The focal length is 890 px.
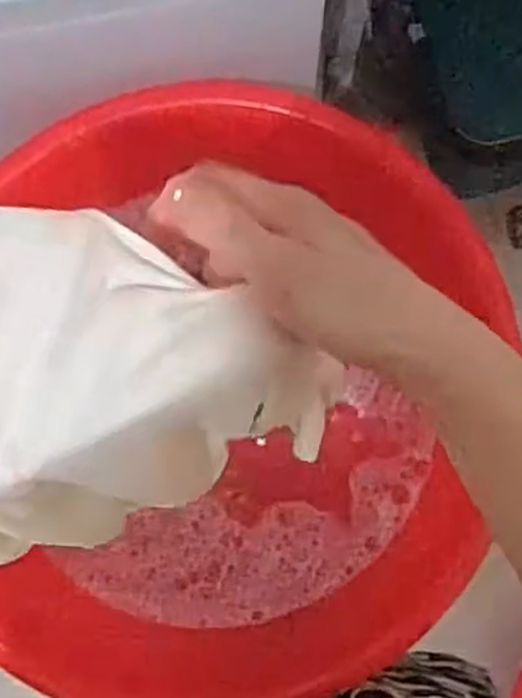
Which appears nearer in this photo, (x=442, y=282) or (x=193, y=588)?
(x=442, y=282)

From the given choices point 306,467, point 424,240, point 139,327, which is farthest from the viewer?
point 306,467

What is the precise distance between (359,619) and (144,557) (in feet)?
0.694

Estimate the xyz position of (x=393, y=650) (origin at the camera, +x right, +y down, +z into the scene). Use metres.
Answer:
(0.117, 0.263, 0.777)

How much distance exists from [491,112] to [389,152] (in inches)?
9.54

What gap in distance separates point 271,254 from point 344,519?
584mm

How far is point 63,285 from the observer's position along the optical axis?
1.078 ft

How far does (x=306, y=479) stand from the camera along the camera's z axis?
865mm

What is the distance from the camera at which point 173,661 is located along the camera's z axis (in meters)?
0.807

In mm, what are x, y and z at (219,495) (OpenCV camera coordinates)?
(-38, 141, 866)

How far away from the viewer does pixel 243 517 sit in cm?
86.7

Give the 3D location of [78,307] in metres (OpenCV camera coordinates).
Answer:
(-0.065, -0.015, 0.329)

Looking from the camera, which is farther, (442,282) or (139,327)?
(442,282)

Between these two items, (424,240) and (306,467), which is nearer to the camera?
(424,240)

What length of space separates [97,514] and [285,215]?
20.0cm

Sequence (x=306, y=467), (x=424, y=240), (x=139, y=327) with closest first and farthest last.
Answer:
(x=139, y=327) → (x=424, y=240) → (x=306, y=467)

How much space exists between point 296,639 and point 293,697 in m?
0.049

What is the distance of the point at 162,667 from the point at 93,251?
1.873ft

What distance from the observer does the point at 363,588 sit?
79.2cm

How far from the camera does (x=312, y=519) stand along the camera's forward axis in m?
0.867

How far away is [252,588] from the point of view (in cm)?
86.9

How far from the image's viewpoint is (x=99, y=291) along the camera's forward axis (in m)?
0.330

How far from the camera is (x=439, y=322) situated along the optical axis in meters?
0.335
